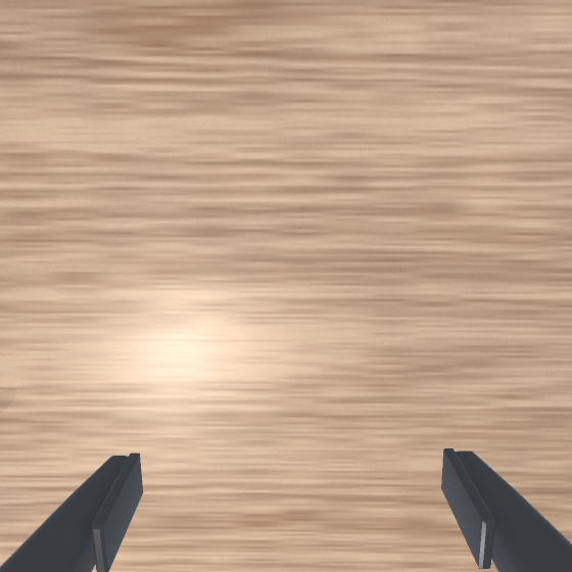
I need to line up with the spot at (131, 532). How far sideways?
5.6 cm left
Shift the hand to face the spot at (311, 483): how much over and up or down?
0.7 cm right, 4.2 cm down
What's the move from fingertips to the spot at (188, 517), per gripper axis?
3.5 cm left, 5.6 cm down, 5.7 cm forward
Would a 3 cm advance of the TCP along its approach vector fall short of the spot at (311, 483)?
yes
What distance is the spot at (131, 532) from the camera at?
roughly 18.2 cm
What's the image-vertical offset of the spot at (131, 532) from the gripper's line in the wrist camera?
6.2 cm down
